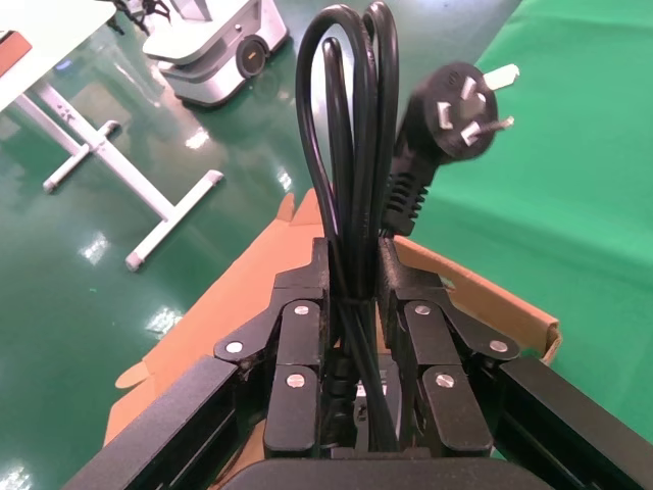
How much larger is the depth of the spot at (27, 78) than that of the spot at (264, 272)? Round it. Estimated 61 cm.
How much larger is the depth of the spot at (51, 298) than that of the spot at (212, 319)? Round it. Estimated 123 cm.
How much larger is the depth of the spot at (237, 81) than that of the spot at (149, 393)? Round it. Estimated 157 cm.
